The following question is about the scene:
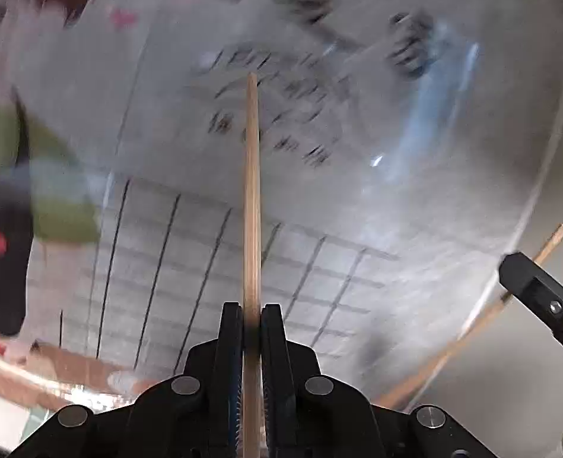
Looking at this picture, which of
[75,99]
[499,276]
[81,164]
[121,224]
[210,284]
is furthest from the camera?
[210,284]

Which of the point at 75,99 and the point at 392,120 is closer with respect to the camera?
the point at 75,99

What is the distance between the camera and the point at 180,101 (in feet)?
0.794

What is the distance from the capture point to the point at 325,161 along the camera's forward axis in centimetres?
27.9

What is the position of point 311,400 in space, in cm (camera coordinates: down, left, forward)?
(3.8, -0.7, 7.5)

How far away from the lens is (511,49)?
265mm

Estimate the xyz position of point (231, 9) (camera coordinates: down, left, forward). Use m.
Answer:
(-0.153, 0.033, 0.222)

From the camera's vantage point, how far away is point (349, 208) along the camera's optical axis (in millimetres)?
298

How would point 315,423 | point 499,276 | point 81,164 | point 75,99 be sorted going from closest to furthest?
point 315,423, point 499,276, point 75,99, point 81,164

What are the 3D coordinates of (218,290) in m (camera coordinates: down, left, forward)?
(0.053, 0.053, 0.308)

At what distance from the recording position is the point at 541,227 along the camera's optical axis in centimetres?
31.7

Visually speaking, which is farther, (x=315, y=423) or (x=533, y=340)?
(x=533, y=340)

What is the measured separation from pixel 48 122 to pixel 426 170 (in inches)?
12.24

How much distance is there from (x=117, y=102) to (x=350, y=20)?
183 millimetres

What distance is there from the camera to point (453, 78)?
269 millimetres

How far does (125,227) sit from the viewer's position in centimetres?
27.2

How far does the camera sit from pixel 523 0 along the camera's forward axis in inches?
9.73

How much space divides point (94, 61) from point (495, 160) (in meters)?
0.358

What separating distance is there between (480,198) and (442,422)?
307 millimetres

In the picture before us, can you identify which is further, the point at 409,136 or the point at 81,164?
the point at 409,136

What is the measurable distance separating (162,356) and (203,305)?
0.076 meters

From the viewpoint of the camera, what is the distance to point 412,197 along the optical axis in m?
0.305

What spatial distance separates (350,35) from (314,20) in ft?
0.097
